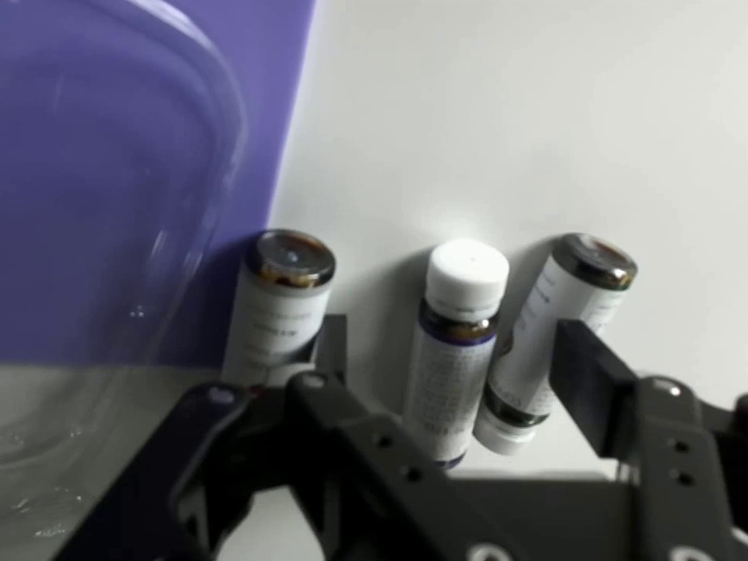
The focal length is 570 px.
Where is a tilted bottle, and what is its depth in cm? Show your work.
Pixel: (527, 355)
Endpoints: (484, 446), (606, 242)
Size in pixels = √((606 - 484)² + (446 - 242)²) = 238 px
Physical size ≈ 8.1 cm
Depth = focal length × physical size / size in pixels = 570 × 8.1 / 238 = 19.4 cm
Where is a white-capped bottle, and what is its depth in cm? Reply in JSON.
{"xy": [451, 381], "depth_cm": 17.2}
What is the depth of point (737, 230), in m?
0.20
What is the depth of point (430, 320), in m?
0.17
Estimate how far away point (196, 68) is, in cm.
12.8
